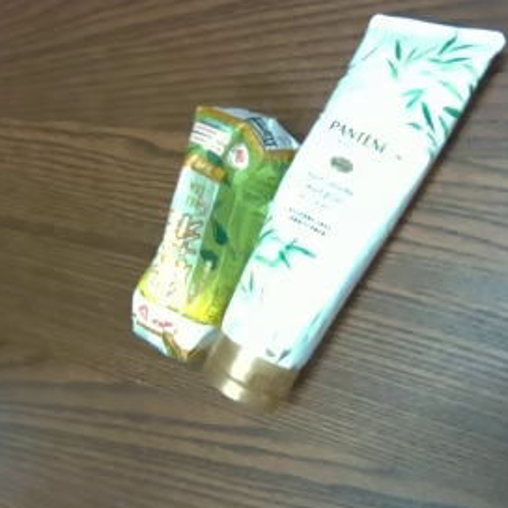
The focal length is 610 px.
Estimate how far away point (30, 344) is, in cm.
44.5
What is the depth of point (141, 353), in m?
0.399
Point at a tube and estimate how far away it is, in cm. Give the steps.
Position in the image: (376, 139)
Edges: (288, 170), (389, 230)
Size in the image = √((389 - 288)² + (230 - 170)²) = 117 px
Physical size ≈ 6.0 cm
Depth = focal length · physical size / size in the image = 610 · 6.0 / 117 = 31.3 cm
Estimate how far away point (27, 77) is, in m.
0.448
